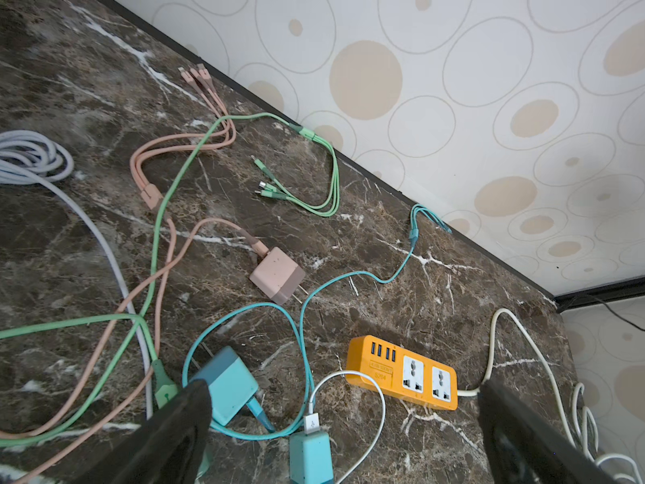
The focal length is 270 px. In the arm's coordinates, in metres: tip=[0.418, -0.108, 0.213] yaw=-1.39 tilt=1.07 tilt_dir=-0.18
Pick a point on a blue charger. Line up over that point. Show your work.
Blue charger: at (233, 387)
Spot straight below the gripper: (225, 400)
Offset right in the image ≈ 0.005 m
Offset up in the image ≈ 0.009 m
Image right, in the arm's axes = (cos(yaw), sin(yaw)) = (cos(-1.39), sin(-1.39)) = (0.180, -0.984)
Image up, in the arm's axes = (-sin(yaw), cos(yaw)) = (0.984, 0.180)
Move = offset right × image right + offset up × image up = 0.005 × (0.180, -0.984) + 0.009 × (0.984, 0.180) = (0.010, -0.003) m
New position = tip + move = (0.418, -0.108) + (0.010, -0.003) = (0.428, -0.111) m
Distance to move = √(0.010² + (-0.003)²) = 0.010 m
Lined up already (within 0.02 m)? 0.010 < 0.02, so yes
